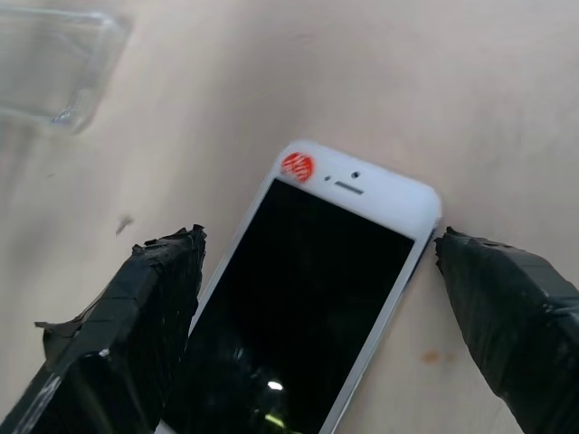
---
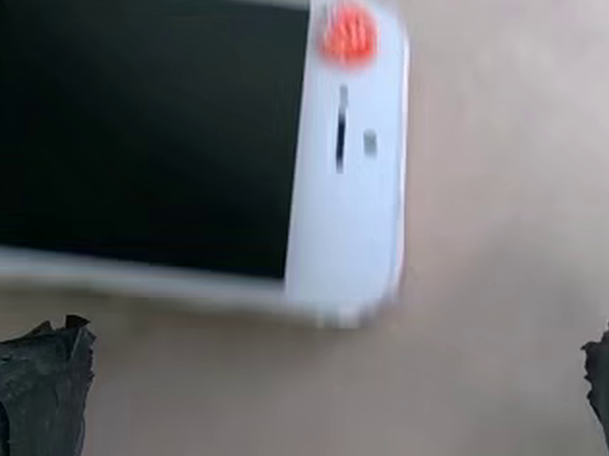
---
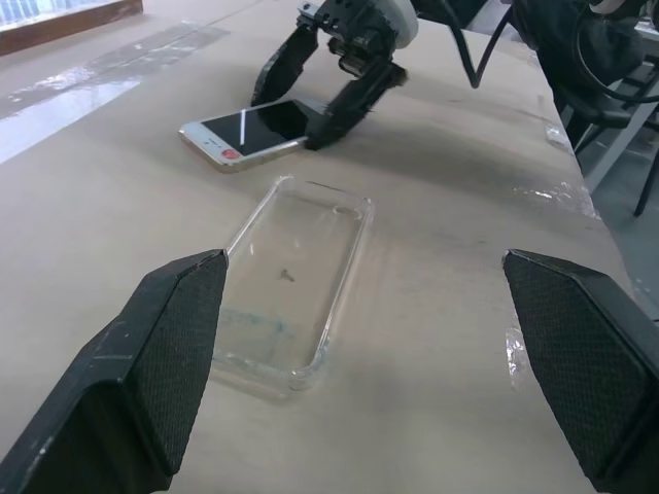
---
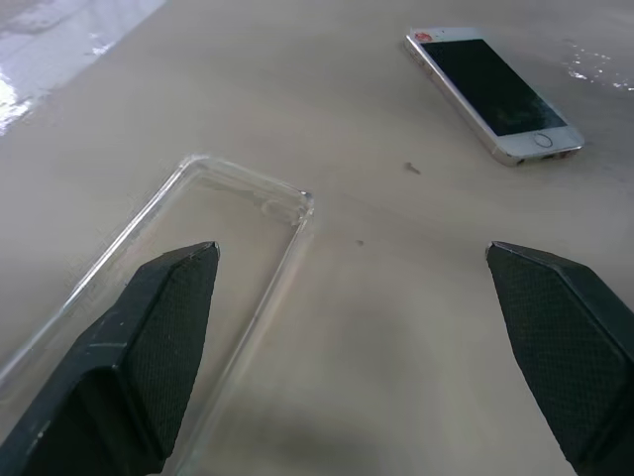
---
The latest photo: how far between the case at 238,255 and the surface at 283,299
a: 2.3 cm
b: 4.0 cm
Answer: a: 2.3 cm
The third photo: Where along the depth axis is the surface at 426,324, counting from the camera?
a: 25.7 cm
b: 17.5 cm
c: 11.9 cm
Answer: b: 17.5 cm
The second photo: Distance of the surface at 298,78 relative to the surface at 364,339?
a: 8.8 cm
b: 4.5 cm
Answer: b: 4.5 cm
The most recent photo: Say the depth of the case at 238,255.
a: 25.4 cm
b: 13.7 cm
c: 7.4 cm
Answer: b: 13.7 cm
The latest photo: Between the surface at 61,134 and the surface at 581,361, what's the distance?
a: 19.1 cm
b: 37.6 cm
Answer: a: 19.1 cm
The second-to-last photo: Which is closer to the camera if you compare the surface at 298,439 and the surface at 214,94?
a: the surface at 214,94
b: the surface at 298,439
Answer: b: the surface at 298,439
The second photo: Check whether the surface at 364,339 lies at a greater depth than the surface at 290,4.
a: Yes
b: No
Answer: b: No
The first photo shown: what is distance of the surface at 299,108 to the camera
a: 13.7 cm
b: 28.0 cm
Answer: a: 13.7 cm
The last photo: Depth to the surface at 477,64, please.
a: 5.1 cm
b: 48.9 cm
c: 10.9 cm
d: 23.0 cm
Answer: d: 23.0 cm
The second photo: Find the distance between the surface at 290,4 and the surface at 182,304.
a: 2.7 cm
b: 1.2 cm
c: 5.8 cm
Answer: c: 5.8 cm
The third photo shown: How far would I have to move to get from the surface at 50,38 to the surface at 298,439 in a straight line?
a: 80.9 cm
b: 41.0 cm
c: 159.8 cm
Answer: b: 41.0 cm
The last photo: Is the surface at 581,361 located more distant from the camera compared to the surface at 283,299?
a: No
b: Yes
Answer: a: No
